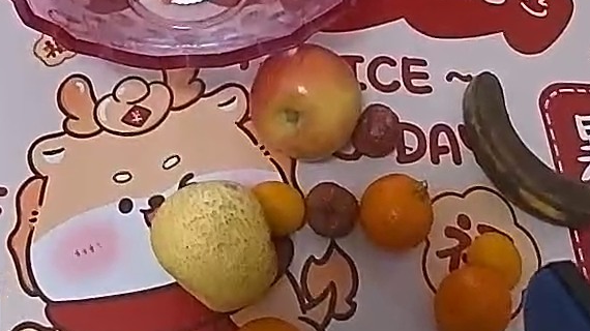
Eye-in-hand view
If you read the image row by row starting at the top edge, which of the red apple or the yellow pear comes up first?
the red apple
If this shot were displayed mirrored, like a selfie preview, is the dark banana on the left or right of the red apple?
left
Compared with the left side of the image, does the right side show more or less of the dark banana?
more
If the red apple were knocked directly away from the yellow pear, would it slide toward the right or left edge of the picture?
right
